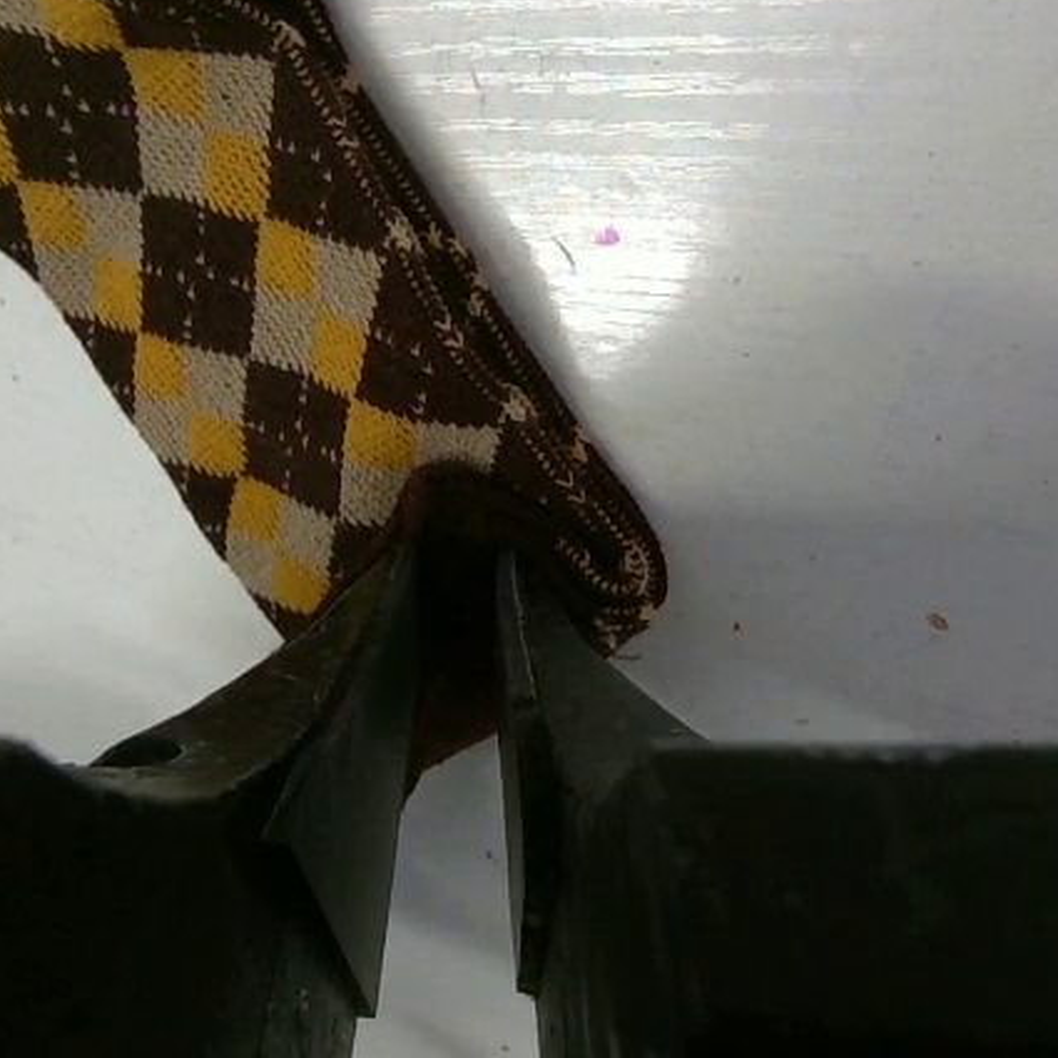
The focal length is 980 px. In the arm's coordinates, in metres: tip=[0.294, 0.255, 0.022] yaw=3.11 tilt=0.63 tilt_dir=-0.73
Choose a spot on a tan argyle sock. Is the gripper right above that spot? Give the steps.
Tan argyle sock: pixel (130, 93)
Going straight down, the gripper lands at: (462, 569)
Offset right in the image: about -0.052 m
Offset up in the image: about 0.066 m
Image right, in the arm's axes = (cos(yaw), sin(yaw)) = (cos(3.11), sin(3.11)) = (-1.000, 0.032)
Image up, in the arm's axes = (-sin(yaw), cos(yaw)) = (-0.032, -1.000)
Move = offset right * image right + offset up * image up = -0.052 * (-1.000, 0.032) + 0.066 * (-0.032, -1.000) = (0.050, -0.068) m
New position = tip + move = (0.294, 0.255) + (0.050, -0.068) = (0.344, 0.187) m
Distance to move = sqrt(0.050^2 + (-0.068)^2) = 0.084 m
Lined up (within 0.02 m)? 0.084 >= 0.02, so no
